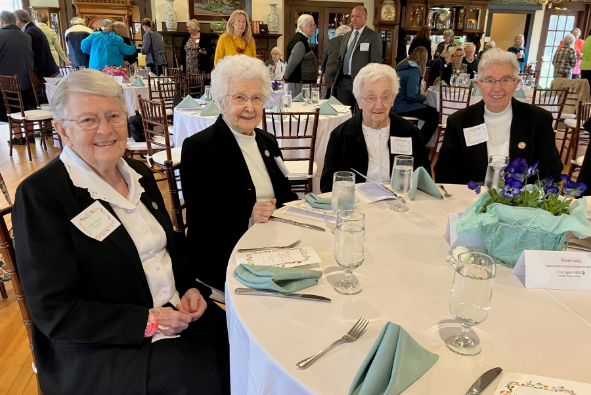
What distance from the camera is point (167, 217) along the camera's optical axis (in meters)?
1.59

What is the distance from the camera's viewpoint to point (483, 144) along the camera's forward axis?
2.53 m

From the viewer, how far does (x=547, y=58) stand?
516 inches

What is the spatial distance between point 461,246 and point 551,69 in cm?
1501

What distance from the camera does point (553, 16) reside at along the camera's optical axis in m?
12.7

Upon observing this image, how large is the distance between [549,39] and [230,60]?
14064mm

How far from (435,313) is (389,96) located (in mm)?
1662

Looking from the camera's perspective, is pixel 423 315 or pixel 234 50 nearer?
pixel 423 315

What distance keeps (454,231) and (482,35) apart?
1291cm

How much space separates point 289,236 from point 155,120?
124 inches

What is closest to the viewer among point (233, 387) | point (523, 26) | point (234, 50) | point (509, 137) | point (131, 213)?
point (233, 387)

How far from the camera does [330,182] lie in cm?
245

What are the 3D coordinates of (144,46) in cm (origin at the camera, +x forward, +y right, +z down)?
(862, -304, -302)

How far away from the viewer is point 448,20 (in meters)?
11.6

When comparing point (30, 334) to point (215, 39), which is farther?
point (215, 39)

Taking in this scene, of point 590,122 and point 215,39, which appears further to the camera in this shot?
point 215,39

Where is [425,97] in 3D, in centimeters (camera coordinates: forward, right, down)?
(572, 173, -133)

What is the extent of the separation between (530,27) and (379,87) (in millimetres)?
12776

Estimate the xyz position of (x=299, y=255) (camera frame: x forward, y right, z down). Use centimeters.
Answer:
(135, 1, 18)

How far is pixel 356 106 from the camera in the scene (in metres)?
5.97

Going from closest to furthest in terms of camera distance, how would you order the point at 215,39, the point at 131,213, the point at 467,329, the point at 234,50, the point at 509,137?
1. the point at 467,329
2. the point at 131,213
3. the point at 509,137
4. the point at 234,50
5. the point at 215,39

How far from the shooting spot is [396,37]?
1162 centimetres

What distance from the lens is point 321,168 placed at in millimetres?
4043
